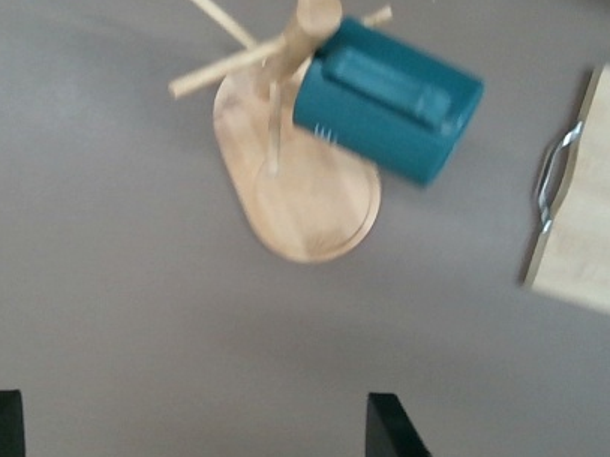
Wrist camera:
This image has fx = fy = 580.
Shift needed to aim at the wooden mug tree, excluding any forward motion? Right: 8.7 centimeters, up: 3.8 centimeters.
